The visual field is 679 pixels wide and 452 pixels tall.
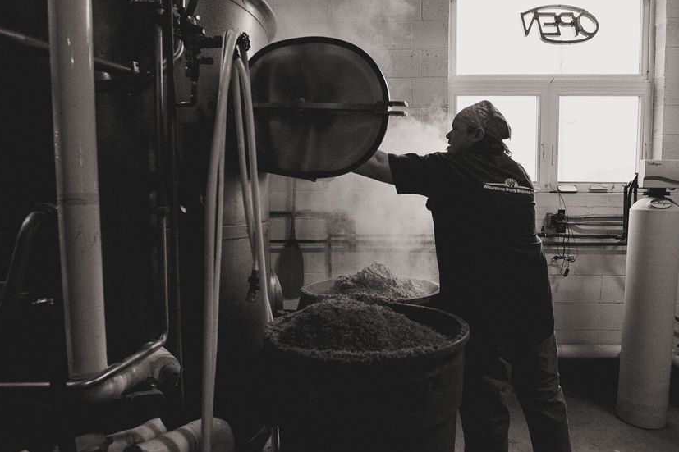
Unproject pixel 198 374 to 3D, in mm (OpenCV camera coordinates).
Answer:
(-502, 540, 1782)

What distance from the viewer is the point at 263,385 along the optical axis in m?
1.45

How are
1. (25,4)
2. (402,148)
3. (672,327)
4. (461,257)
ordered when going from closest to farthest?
1. (25,4)
2. (461,257)
3. (672,327)
4. (402,148)

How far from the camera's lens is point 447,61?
315 centimetres

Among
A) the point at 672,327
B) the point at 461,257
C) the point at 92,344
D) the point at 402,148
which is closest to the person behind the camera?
the point at 92,344

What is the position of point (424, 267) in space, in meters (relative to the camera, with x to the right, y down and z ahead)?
(0.57, 0.27, 3.11)

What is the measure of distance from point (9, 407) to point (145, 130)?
0.83 metres

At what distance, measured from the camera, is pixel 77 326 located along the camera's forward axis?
1.20 meters

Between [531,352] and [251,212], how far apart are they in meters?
1.20

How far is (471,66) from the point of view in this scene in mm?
3276

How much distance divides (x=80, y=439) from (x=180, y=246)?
705mm

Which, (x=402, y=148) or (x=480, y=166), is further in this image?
(x=402, y=148)

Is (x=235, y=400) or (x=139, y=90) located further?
(x=235, y=400)

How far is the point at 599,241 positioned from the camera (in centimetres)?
303

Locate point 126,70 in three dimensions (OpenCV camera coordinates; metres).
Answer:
(-0.59, -0.44, 1.42)

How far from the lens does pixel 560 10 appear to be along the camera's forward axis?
3.15m

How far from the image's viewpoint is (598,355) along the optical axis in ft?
9.84

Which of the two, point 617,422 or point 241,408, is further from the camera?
point 617,422

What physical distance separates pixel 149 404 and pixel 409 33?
2756 mm

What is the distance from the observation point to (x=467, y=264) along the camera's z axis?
71.6 inches

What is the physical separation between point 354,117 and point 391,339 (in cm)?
87

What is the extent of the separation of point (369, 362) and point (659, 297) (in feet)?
6.39

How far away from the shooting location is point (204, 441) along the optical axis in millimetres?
1379
